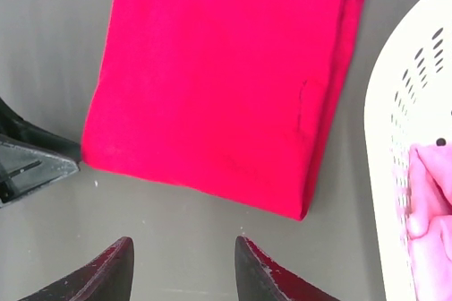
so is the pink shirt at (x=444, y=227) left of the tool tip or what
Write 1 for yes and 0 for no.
0
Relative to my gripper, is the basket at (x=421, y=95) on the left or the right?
right
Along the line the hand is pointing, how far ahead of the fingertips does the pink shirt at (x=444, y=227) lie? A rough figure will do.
30 mm
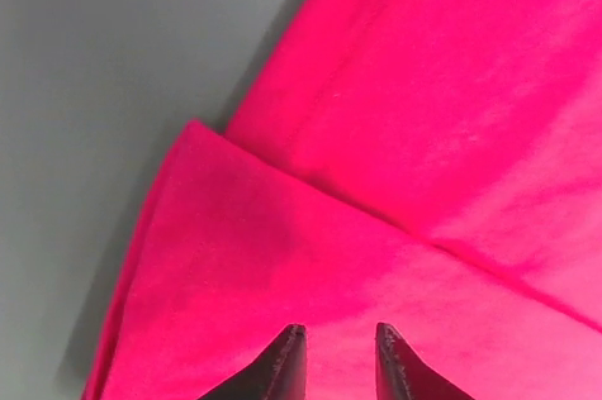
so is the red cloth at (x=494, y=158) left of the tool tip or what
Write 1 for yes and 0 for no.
0
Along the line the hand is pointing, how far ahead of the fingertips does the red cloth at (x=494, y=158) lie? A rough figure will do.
59 mm
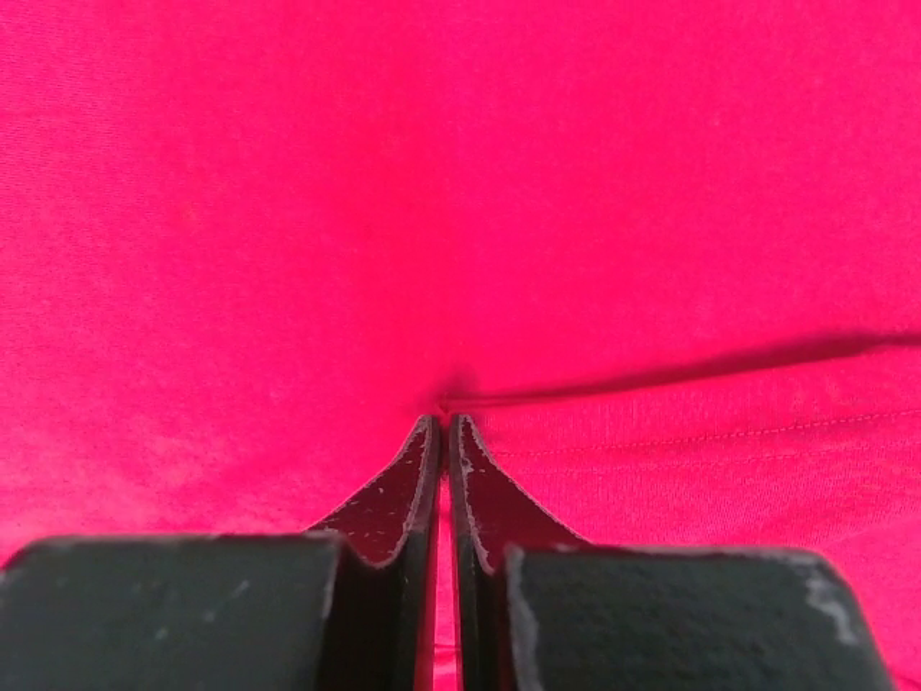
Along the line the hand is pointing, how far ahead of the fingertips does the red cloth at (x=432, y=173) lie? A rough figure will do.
34 mm
